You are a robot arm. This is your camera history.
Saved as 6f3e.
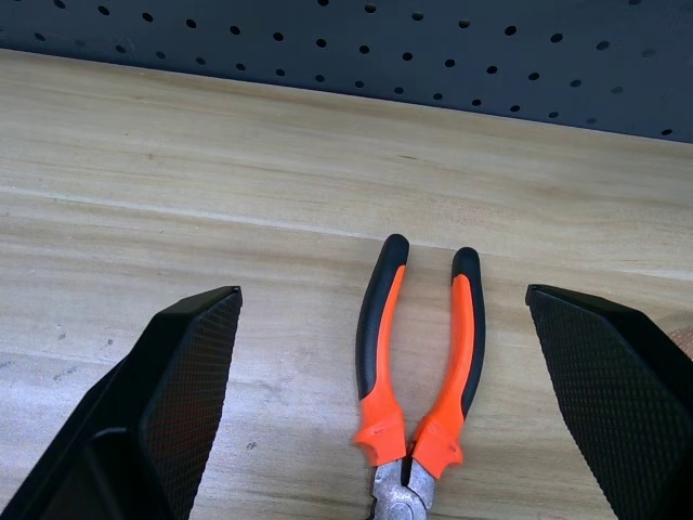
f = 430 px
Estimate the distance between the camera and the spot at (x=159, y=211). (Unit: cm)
22.6 centimetres
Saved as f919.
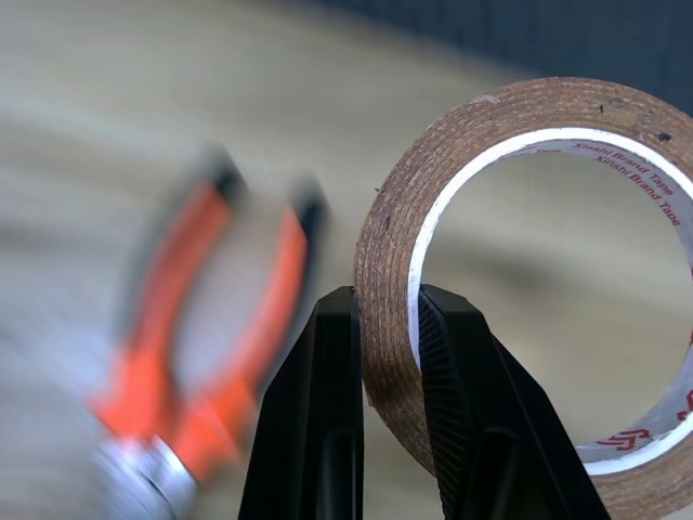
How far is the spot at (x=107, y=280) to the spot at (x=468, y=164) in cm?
13.5 centimetres
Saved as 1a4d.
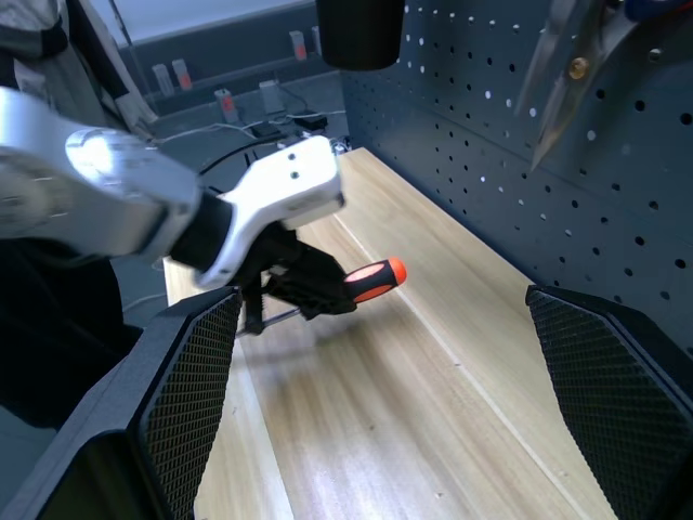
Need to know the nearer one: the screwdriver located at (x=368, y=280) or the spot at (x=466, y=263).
the screwdriver located at (x=368, y=280)
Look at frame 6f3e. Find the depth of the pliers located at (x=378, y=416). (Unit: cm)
17.1 centimetres
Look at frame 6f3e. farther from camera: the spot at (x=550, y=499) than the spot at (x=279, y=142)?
no
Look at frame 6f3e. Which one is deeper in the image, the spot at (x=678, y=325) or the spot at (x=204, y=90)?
the spot at (x=204, y=90)
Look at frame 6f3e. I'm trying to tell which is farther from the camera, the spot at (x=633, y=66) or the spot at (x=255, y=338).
the spot at (x=633, y=66)
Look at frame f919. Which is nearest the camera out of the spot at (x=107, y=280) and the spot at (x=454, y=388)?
the spot at (x=454, y=388)
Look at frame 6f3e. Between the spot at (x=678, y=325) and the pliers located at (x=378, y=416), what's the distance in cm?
17.4 centimetres
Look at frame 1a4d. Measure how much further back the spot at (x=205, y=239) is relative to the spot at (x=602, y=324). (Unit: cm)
17.4 centimetres
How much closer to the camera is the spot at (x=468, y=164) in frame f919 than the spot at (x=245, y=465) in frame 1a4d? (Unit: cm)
19.5 centimetres
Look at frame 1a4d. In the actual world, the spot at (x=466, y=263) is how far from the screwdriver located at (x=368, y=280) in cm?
11.7 centimetres
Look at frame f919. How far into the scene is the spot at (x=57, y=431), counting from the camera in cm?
13.9 centimetres
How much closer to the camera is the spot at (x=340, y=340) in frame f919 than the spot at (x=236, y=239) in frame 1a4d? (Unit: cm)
18.1 centimetres
